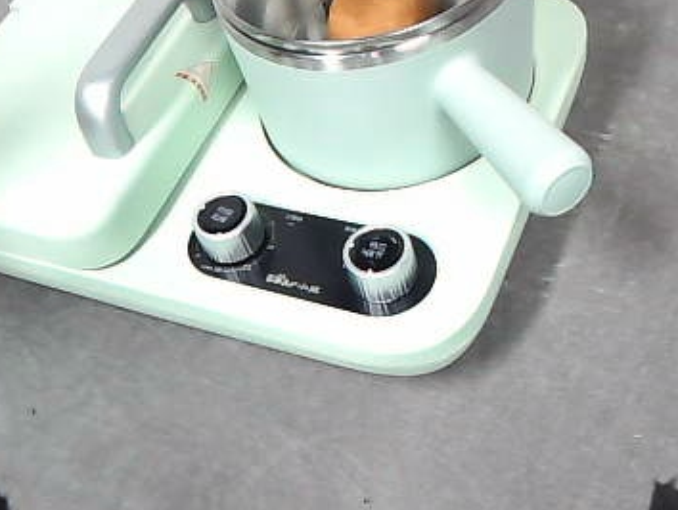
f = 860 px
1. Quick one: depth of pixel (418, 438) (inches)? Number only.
16.5
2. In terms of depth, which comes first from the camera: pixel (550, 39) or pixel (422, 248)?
pixel (422, 248)
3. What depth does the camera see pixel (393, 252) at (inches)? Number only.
15.9
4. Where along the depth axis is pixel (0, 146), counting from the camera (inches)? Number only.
19.0
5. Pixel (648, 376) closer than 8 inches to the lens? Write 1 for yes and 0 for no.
0
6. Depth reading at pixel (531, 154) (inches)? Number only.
13.9
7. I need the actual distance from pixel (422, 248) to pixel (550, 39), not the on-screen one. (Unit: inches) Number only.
6.1
